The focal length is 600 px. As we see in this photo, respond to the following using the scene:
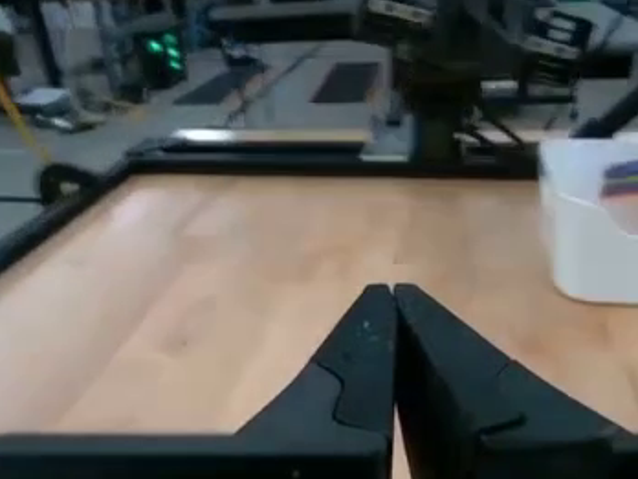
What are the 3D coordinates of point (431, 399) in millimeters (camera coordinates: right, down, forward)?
(14, 20, 76)

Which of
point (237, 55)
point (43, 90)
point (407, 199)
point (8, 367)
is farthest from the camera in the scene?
point (43, 90)

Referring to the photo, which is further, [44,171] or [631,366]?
[44,171]

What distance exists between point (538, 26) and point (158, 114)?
4112mm

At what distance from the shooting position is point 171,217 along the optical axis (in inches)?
24.37

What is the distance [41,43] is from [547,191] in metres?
4.640

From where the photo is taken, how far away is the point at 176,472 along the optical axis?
36mm

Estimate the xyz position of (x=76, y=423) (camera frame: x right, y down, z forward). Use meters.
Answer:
(-0.143, 0.108, 0.357)

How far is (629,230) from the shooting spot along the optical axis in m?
0.467

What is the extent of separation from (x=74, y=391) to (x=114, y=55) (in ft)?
15.367

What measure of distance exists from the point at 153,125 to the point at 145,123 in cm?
8.3

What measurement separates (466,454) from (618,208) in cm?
46.3

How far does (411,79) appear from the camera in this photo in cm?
60.6

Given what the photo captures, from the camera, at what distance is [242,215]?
61.3 centimetres

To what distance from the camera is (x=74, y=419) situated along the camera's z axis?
361 mm

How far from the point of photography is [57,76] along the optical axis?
443.1 cm

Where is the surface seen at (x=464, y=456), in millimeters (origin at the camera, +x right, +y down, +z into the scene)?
(16, 23, 63)

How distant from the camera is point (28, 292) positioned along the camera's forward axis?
0.501 m

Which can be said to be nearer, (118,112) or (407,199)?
(407,199)

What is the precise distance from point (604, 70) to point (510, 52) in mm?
664

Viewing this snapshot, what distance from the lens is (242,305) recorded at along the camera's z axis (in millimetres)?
462

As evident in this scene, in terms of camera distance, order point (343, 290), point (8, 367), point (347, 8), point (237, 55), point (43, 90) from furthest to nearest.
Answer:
point (43, 90), point (237, 55), point (347, 8), point (343, 290), point (8, 367)

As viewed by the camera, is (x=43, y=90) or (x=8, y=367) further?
(x=43, y=90)
